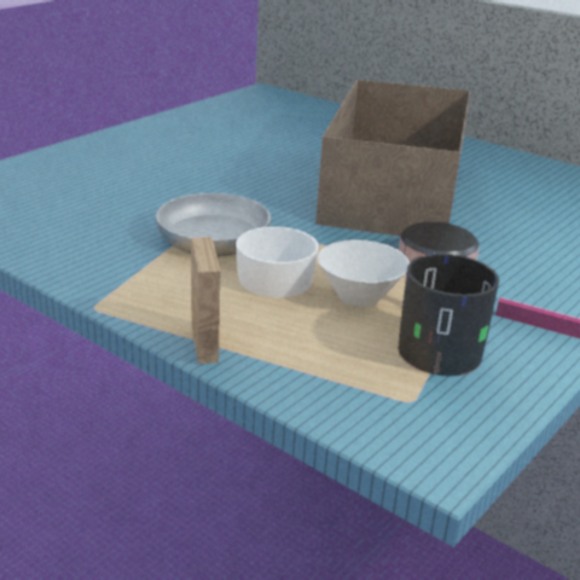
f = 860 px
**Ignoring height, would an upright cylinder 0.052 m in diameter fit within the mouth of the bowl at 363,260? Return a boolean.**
True

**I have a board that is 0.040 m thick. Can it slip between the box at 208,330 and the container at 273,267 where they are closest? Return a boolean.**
True

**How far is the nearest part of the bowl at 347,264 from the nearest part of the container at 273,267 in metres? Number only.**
0.005

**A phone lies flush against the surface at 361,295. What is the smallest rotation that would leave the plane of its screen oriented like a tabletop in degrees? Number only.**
58

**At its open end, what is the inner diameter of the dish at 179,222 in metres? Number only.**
0.127

